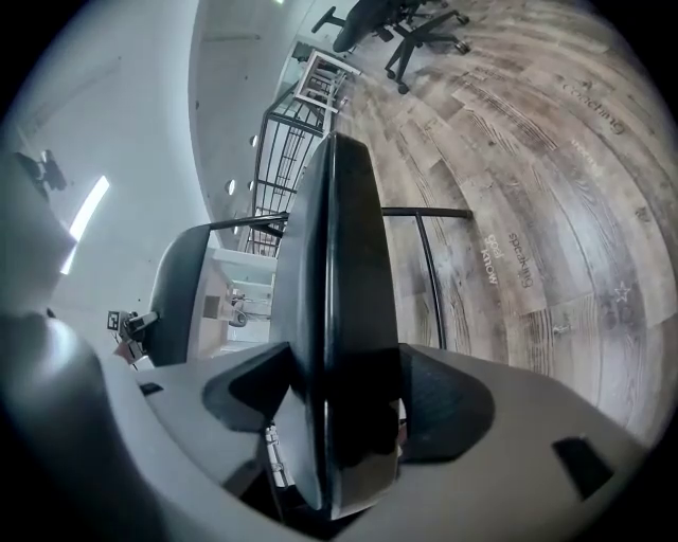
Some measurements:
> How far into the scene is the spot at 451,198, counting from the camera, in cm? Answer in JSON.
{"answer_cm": 39.7}
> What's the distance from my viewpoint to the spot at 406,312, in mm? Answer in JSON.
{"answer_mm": 496}
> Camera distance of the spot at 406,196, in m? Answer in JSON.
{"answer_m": 0.573}
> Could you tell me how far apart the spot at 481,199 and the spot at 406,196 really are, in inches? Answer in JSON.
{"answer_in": 11.7}
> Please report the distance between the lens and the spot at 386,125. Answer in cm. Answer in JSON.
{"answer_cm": 75.4}
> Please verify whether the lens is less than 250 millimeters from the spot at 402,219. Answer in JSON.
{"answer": false}
